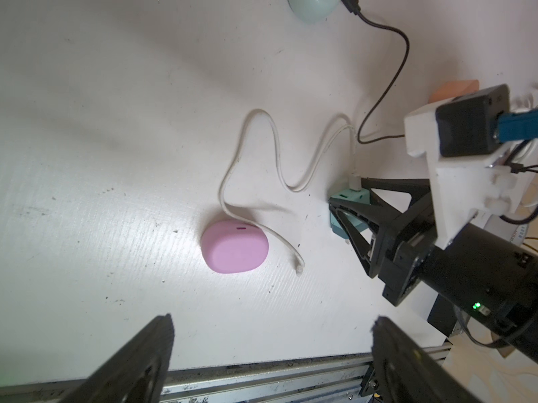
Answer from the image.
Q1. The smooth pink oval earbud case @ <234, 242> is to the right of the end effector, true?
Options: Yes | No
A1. No

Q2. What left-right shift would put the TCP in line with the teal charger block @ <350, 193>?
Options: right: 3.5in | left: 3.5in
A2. right: 3.5in

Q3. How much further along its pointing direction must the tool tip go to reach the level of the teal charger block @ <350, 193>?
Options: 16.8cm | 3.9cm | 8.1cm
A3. 16.8cm

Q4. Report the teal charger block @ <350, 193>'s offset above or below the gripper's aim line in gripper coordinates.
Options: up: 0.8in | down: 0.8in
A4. down: 0.8in

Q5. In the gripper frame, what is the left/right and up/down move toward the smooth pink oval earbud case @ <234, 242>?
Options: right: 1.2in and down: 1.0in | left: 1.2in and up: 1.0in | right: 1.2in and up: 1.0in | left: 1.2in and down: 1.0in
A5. left: 1.2in and down: 1.0in

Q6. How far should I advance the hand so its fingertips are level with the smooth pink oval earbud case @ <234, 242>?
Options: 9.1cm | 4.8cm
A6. 9.1cm

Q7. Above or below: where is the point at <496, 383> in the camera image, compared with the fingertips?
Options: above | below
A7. below

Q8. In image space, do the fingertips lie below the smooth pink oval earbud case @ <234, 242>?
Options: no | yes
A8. yes

